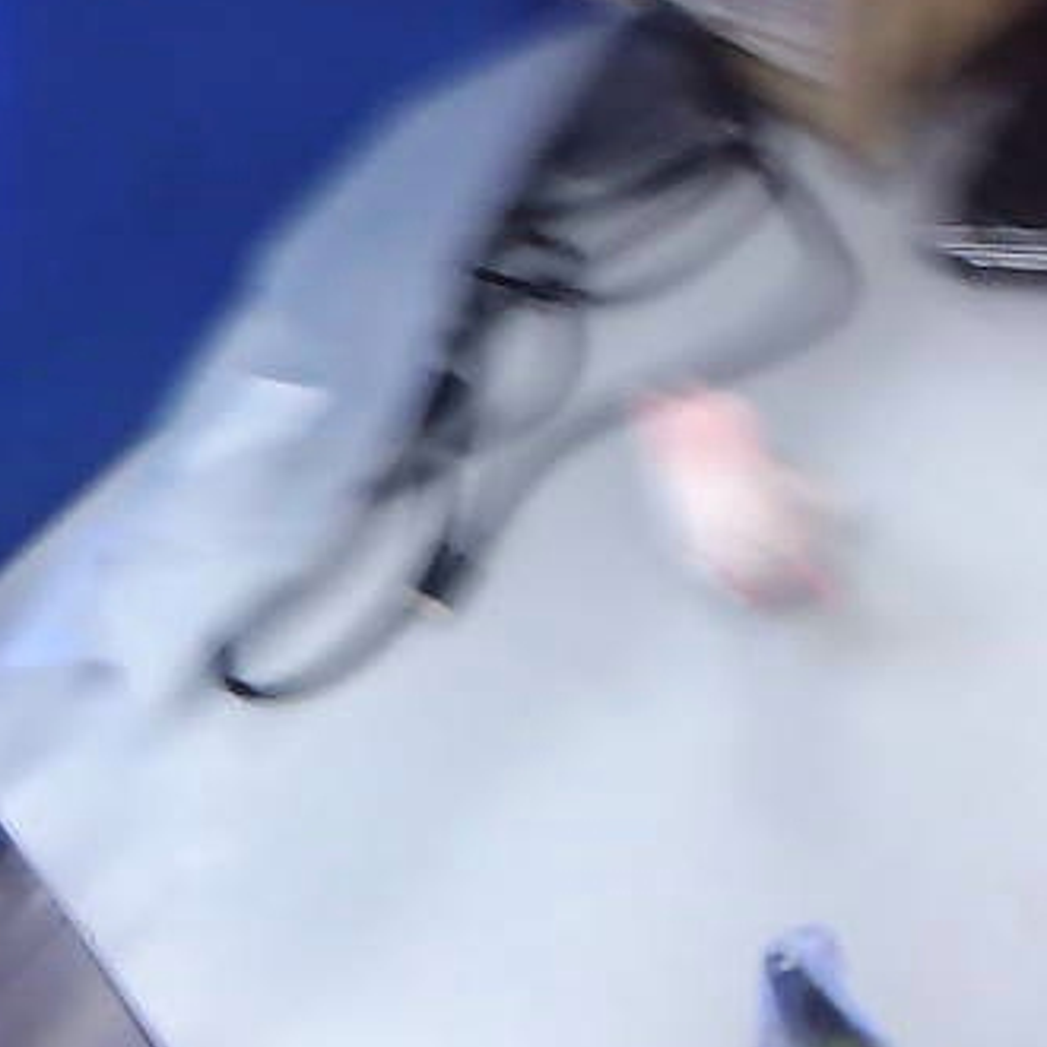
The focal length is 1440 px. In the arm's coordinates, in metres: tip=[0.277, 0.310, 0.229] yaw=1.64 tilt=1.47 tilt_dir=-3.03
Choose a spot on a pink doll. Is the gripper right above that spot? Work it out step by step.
Pink doll: at (744, 499)
Where the gripper would land: below the picture
Error right in the picture ≈ 0.018 m
Error up in the picture ≈ 0.189 m
Picture right, in the arm's axes = (cos(yaw), sin(yaw)) = (cos(1.64), sin(1.64)) = (-0.069, 0.998)
Picture up, in the arm's axes = (-sin(yaw), cos(yaw)) = (-0.998, -0.069)
Move = error right × picture right + error up × picture up = 0.018 × (-0.069, 0.998) + 0.189 × (-0.998, -0.069) = (-0.190, 0.005) m
New position = tip + move = (0.277, 0.310) + (-0.190, 0.005) = (0.087, 0.315) m
Length of the move = √((-0.190)² + 0.005²) = 0.190 m
Lined up (within 0.02 m)? 0.190 ≥ 0.02, so no
